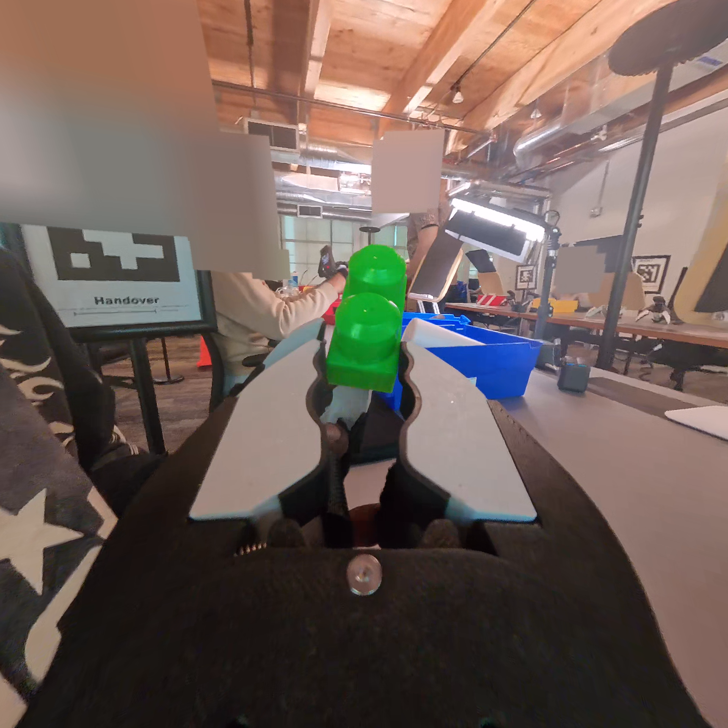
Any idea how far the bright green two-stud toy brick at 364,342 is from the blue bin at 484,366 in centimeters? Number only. 42.3
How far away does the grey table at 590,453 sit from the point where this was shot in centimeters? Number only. 37.8
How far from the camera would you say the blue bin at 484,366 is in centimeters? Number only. 49.8
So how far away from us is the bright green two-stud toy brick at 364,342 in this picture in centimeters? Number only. 12.3
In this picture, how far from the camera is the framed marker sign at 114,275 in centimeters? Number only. 46.9
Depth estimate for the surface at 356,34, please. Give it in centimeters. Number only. 322.3
